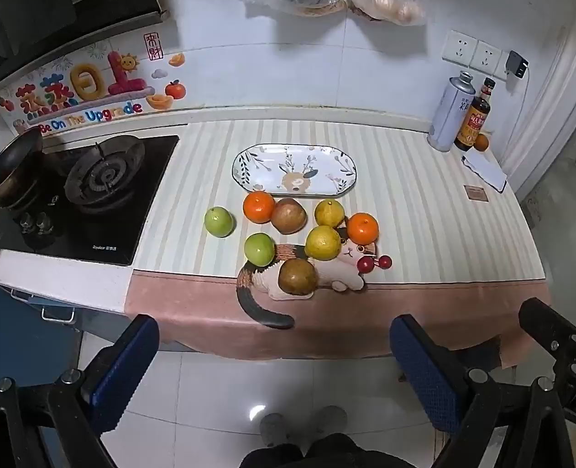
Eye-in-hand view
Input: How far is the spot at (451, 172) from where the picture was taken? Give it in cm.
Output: about 65.9 cm
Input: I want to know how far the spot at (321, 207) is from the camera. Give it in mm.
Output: about 530 mm
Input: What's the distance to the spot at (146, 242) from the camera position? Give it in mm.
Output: about 535 mm
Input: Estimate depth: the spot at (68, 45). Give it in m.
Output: about 0.393 m
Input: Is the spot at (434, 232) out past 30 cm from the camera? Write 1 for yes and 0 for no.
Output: 1
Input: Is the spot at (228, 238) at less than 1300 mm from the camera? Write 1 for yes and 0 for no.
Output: 1
